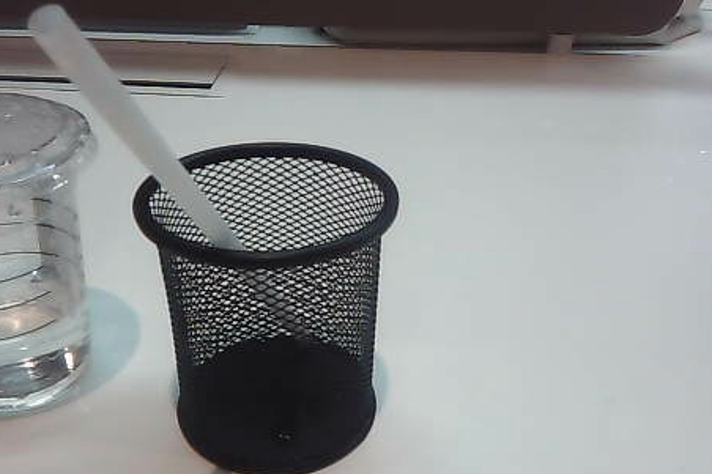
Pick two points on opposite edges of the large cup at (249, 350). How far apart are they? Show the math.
Real size ~ 12.6 cm
Opposite edges: (236, 471), (272, 144)
Size in pixels = sqrt((272 - 236)**2 + (471 - 144)**2) = 329 px
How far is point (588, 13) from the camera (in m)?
0.674
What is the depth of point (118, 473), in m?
0.273
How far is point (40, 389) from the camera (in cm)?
29.8
